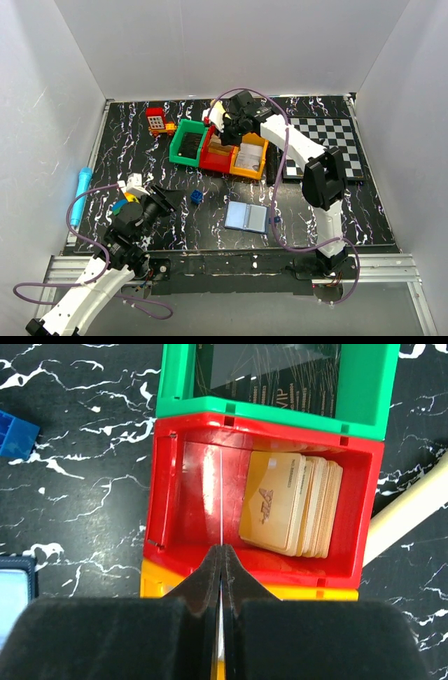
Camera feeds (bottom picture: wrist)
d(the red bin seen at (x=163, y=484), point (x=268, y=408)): 10.2 cm.
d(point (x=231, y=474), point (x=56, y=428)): 16.7 cm.
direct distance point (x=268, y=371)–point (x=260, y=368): 0.8 cm.
